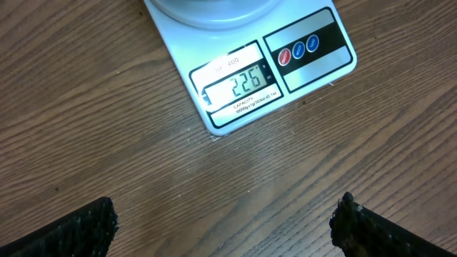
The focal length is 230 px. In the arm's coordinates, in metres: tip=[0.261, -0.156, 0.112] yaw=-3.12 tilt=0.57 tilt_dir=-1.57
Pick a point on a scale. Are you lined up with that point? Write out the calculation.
Scale: at (259, 50)
Spot straight below the gripper: (226, 180)
Error right in the image ≈ 0.027 m
Error up in the image ≈ 0.115 m
Image right, in the arm's axes = (cos(yaw), sin(yaw)) = (cos(-3.12), sin(-3.12)) = (-1.000, -0.022)
Image up, in the arm's axes = (-sin(yaw), cos(yaw)) = (0.022, -1.000)
Move = error right × image right + error up × image up = 0.027 × (-1.000, -0.022) + 0.115 × (0.022, -1.000) = (-0.024, -0.116) m
Goal = tip + move = (0.261, -0.156) + (-0.024, -0.116) = (0.237, -0.272) m
Length of the move = √((-0.024)² + (-0.116)²) = 0.118 m
Lined up (within 0.02 m)? 0.118 ≥ 0.02, so no
